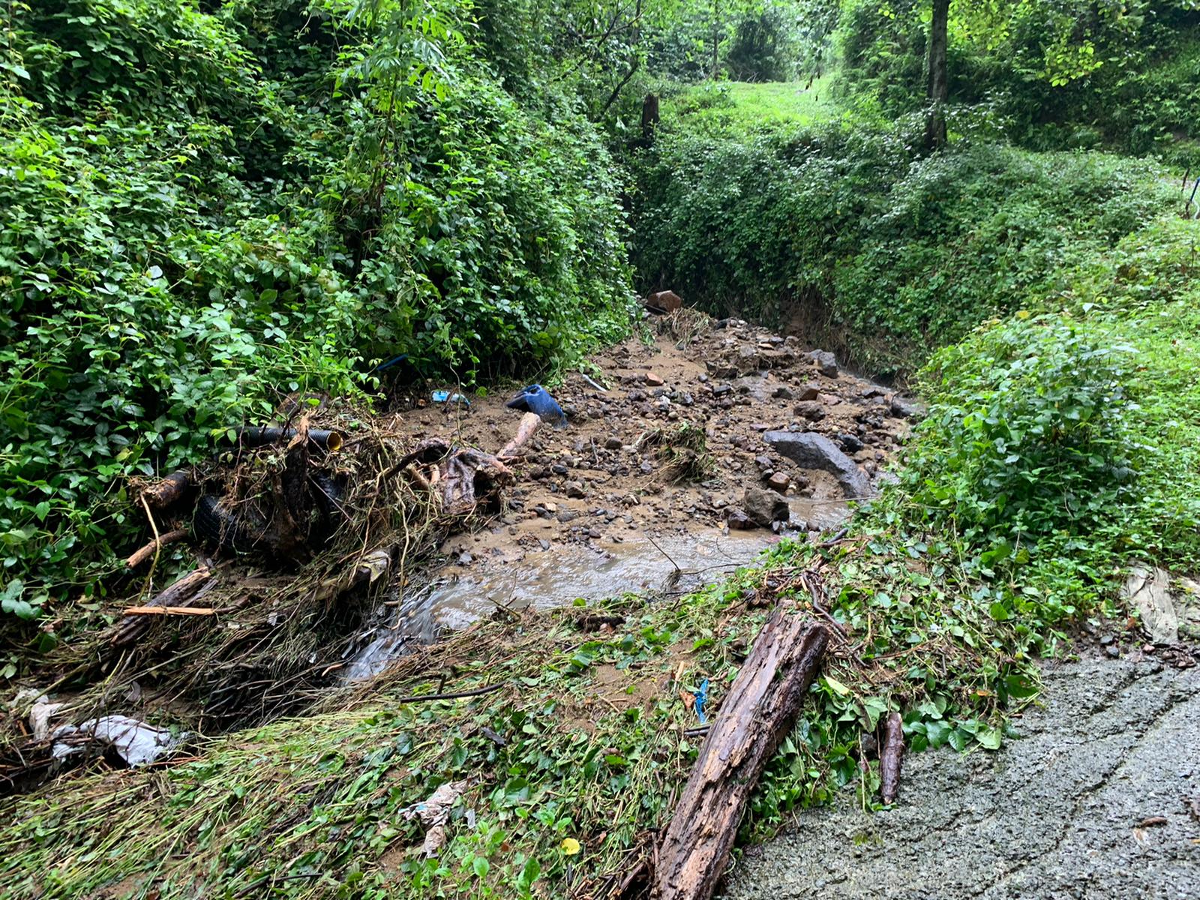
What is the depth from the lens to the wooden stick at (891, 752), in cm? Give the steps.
Edges: (899, 713), (884, 804)
True size across the view ≈ 33.4 cm
Apparent size = √((899 - 884)² + (804 - 713)²) = 92 px
Focal length ≈ 650 px
Depth = focal length × true size / apparent size = 650 × 33.4 / 92 = 236.0 cm
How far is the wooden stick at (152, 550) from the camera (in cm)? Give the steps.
Edges: (126, 567), (186, 529)
True size across the view ≈ 43.7 cm
Apparent size = √((186 - 126)² + (567 - 529)²) = 71 px
Depth = focal length × true size / apparent size = 650 × 43.7 / 71 = 400.1 cm
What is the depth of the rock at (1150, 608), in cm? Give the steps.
Edges: (1140, 563), (1157, 644)
True size across the view ≈ 34.1 cm
Apparent size = √((1157 - 1140)² + (644 - 563)²) = 83 px
Depth = focal length × true size / apparent size = 650 × 34.1 / 83 = 267.0 cm
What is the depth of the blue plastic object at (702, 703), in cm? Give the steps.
Edges: (704, 678), (701, 724)
True size across the view ≈ 19.0 cm
Apparent size = √((704 - 701)² + (724 - 678)²) = 46 px
Depth = focal length × true size / apparent size = 650 × 19.0 / 46 = 268.5 cm
